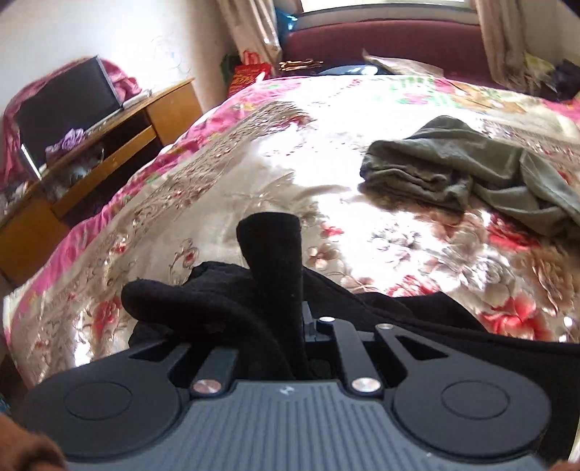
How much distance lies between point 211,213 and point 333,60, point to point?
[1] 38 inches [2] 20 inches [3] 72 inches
[3]
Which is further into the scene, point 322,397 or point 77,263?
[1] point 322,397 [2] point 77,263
[2]
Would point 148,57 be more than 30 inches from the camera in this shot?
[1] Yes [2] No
[1]
